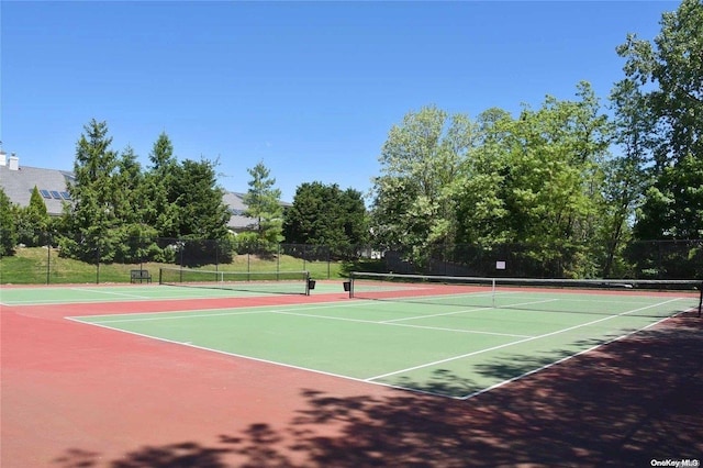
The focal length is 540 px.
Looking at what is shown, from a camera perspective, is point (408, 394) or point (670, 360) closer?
point (408, 394)

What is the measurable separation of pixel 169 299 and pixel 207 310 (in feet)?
16.4

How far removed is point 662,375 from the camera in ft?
26.8

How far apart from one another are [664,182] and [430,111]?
18428 mm

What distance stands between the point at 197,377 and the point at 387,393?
2731 mm

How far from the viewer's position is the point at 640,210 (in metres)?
35.9

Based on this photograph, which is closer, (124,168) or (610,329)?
(610,329)

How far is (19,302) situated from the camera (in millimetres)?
18500

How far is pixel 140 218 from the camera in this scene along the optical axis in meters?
39.4

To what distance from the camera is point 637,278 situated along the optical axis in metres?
32.5

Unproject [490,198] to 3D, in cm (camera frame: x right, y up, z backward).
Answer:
(1012, 260, -3906)

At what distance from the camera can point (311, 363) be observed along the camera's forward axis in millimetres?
8688

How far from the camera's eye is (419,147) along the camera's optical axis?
148ft

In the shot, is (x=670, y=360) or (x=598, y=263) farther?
(x=598, y=263)

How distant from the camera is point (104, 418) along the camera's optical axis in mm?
5500

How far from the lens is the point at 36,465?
424 centimetres

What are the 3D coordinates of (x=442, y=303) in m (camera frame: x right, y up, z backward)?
(3.63, -2.79, -21.47)

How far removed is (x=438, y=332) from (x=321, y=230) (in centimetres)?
4406

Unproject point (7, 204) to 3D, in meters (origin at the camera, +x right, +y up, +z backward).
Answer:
(-22.93, 1.94, -35.72)

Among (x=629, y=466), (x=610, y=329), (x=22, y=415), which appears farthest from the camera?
(x=610, y=329)

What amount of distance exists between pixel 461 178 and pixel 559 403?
1439 inches

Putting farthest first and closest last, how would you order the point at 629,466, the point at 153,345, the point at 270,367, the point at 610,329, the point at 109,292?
the point at 109,292
the point at 610,329
the point at 153,345
the point at 270,367
the point at 629,466

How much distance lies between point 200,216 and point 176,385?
126 ft
